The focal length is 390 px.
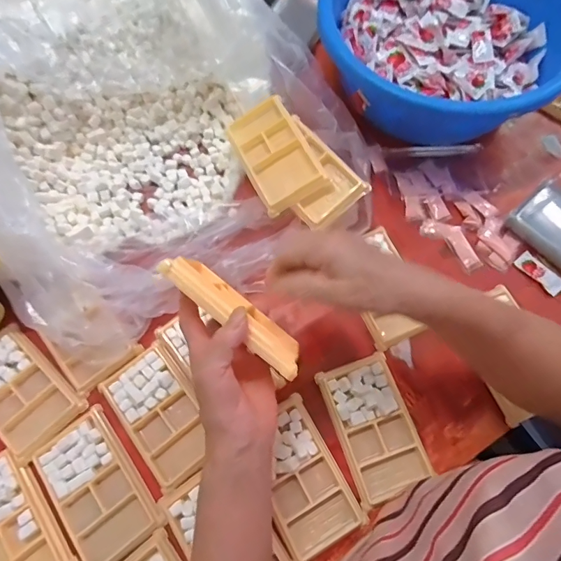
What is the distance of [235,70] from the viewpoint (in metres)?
0.496

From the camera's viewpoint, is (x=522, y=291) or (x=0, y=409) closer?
(x=0, y=409)

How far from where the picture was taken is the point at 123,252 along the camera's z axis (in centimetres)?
46.6

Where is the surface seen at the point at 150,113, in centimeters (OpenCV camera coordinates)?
(-18.0, -23.2, 54.5)

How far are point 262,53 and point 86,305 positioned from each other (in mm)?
368

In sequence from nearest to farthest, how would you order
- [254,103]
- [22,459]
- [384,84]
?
[22,459] → [384,84] → [254,103]

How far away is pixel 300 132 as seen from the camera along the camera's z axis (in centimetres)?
46.4

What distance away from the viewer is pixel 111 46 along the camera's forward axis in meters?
0.485

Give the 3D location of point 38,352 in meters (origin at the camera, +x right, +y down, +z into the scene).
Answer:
(-0.270, 0.080, 0.438)

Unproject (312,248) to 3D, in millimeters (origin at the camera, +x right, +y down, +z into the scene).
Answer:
(24, -24, 302)

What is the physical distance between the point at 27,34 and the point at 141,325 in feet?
1.191

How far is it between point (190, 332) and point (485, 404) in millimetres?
321

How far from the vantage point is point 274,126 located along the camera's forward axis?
0.462 m

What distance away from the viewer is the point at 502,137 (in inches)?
21.23

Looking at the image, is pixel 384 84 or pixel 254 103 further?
pixel 254 103

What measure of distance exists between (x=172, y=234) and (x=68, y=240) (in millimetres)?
120

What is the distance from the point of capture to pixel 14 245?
1.257ft

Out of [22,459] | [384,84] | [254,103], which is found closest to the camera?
[22,459]

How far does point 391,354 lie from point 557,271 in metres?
0.229

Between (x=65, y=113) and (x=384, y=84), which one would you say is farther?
(x=65, y=113)

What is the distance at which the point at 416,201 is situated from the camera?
1.664 feet

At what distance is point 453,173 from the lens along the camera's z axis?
0.524m

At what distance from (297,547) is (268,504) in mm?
107
